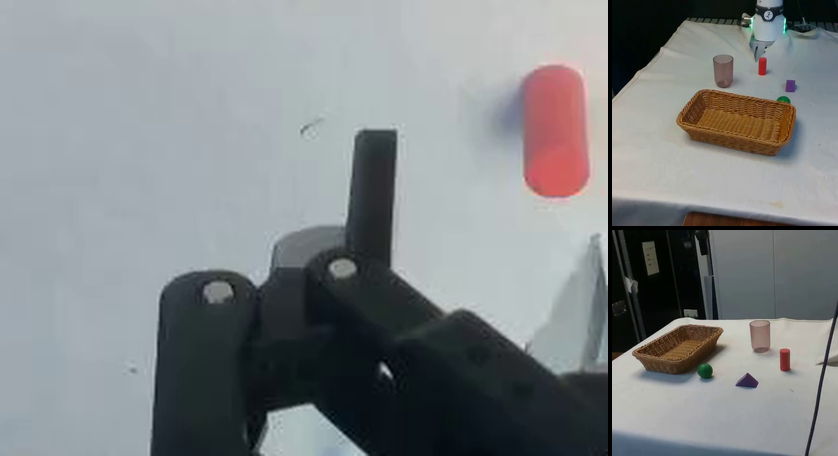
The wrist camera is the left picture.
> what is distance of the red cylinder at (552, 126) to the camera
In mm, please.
591 millimeters
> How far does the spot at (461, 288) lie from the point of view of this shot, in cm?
72.2 centimeters
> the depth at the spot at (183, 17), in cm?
63.3 centimeters
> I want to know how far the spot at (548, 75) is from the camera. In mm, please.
619 millimeters
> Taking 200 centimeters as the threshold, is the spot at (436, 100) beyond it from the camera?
No
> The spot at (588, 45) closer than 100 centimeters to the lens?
Yes
